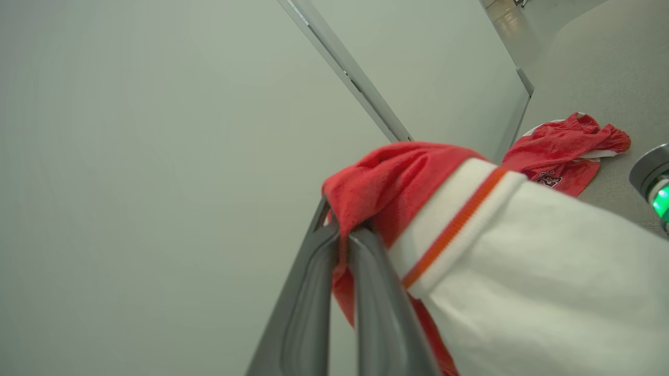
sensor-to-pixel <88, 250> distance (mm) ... 364
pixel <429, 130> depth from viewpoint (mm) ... 849
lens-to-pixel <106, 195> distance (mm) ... 385
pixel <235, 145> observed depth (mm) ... 509
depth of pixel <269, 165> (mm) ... 545
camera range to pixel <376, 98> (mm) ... 748
